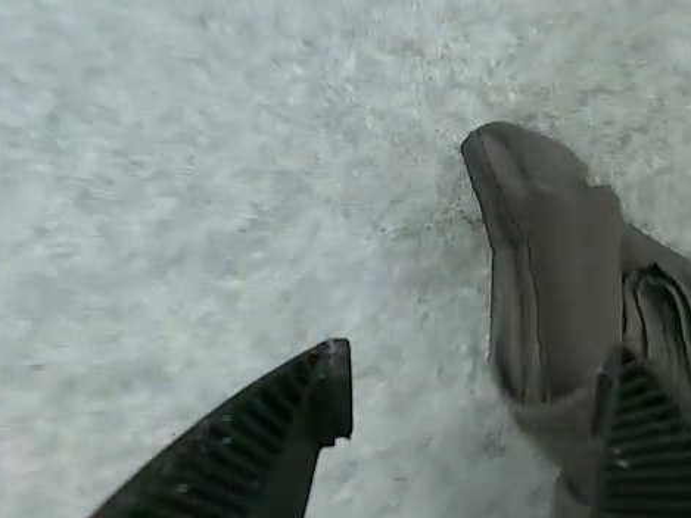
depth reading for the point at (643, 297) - 8.4 in.
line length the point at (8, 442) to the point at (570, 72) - 8.7 in.
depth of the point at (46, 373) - 8.2 in.
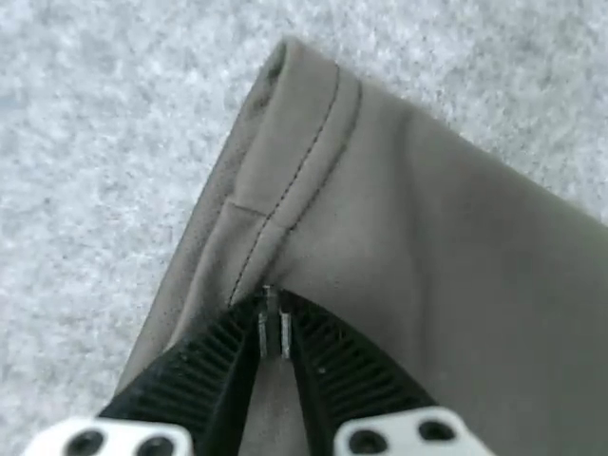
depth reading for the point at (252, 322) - 4.1 in.
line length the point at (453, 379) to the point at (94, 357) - 3.9 in.
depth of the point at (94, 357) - 4.6 in.
